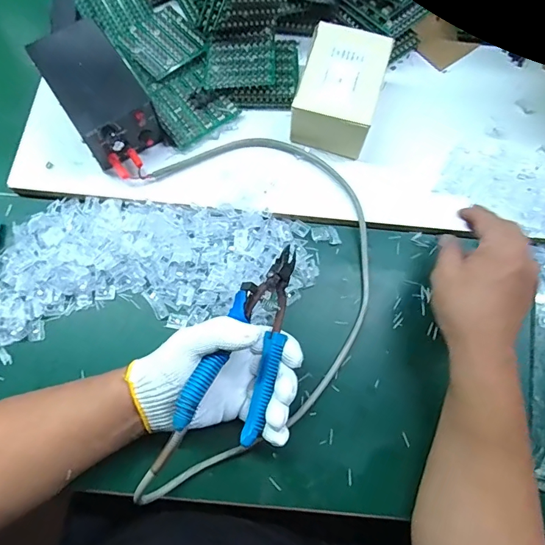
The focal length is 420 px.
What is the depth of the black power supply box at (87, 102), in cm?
46.6
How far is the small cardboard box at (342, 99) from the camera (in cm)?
49.0
